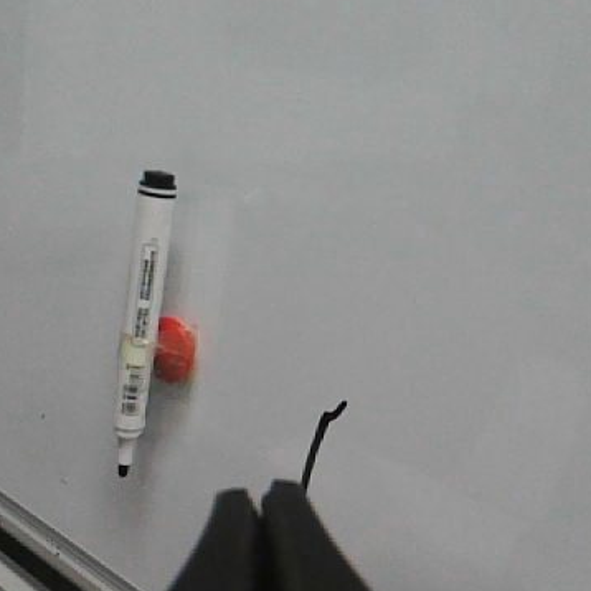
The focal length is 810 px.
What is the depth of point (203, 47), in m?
0.324
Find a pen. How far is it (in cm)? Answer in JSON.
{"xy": [156, 193], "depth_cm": 31.8}
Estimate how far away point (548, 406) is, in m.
0.252
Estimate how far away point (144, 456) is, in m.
0.378
